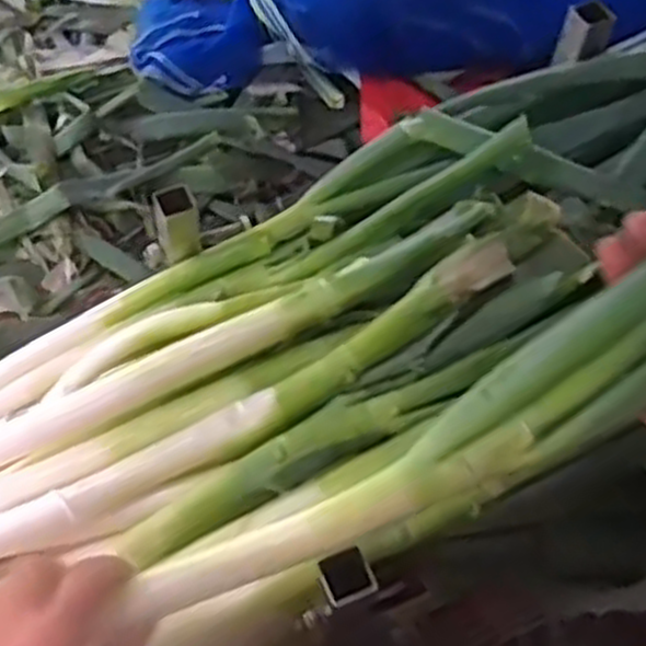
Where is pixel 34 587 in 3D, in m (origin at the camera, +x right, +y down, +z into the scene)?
(-0.143, 0.131, 0.431)

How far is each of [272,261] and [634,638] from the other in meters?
0.538

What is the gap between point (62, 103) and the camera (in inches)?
45.27

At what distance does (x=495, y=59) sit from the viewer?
1396 mm

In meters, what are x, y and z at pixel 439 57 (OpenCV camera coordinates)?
(0.183, -0.421, 1.363)

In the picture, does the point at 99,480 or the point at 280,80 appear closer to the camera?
the point at 99,480

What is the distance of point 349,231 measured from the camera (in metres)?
0.621

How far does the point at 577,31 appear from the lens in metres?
0.668

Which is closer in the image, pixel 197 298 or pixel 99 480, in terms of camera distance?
pixel 99 480

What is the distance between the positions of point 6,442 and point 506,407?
0.348 m

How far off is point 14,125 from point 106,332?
0.634m

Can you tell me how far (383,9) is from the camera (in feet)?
4.265

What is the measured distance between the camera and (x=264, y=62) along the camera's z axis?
4.096ft

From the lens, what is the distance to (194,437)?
1.823 feet

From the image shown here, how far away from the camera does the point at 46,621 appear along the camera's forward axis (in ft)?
1.362

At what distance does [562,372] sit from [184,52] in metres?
0.912

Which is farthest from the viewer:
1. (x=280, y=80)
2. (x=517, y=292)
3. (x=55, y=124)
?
(x=280, y=80)

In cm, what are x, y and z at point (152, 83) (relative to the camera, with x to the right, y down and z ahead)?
(-23.9, -33.6, 117.9)

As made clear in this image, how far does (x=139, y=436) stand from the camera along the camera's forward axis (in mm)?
573

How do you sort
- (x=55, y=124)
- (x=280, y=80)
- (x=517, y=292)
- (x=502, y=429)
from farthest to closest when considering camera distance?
1. (x=280, y=80)
2. (x=55, y=124)
3. (x=517, y=292)
4. (x=502, y=429)

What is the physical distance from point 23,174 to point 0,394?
21.18 inches

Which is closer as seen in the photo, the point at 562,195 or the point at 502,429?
the point at 502,429

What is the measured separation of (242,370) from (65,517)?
14.7cm
